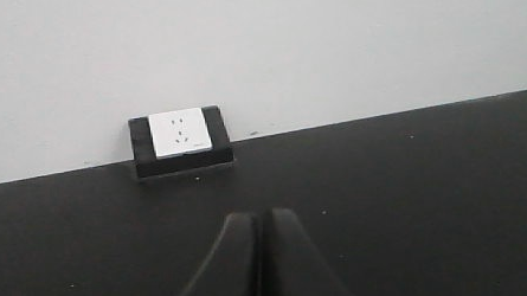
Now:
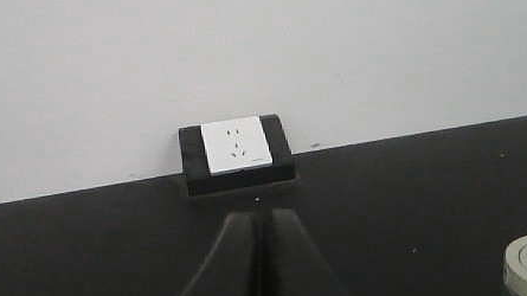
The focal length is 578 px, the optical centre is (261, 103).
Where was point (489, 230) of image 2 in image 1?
[388, 195]
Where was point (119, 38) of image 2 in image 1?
[72, 39]
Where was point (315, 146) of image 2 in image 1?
[253, 134]
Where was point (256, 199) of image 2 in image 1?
[196, 178]
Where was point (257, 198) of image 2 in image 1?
[198, 177]
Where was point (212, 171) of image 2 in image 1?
[158, 155]
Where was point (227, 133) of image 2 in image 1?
[172, 122]
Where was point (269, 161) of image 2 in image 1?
[209, 146]
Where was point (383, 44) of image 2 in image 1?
[310, 43]
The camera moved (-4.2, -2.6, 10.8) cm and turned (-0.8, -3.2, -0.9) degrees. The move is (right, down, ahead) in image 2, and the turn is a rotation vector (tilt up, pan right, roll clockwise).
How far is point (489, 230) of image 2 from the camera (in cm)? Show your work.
Match in image 1: (388, 195)
Lens distortion: small
Without the rotation = (388, 195) rotated by (0.8, 3.2, 0.9) degrees = (421, 190)
Parallax in x = 421 - 489 = -68 px
Pixels from centre = 421 - 261 = 160 px
Depth = (focal length · move right - pixels from centre · move ahead) / parallax = (578 · (-4.2) - 160 · 10.8) / (-68) = (-2427.6 - 1728) / (-68) = -4155.6 / (-68) = 61.1 cm
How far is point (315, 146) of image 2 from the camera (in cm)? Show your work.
Match in image 1: (253, 134)
Lens distortion: small
Without the rotation = (253, 134) rotated by (0.8, 3.2, 0.9) degrees = (285, 126)
Parallax in x = 285 - 315 = -30 px
Pixels from centre = 285 - 261 = 24 px
Depth = (focal length · move right - pixels from centre · move ahead) / parallax = (578 · (-4.2) - 24 · 10.8) / (-30) = (-2427.6 - 259.2) / (-30) = -2686.8 / (-30) = 89.6 cm
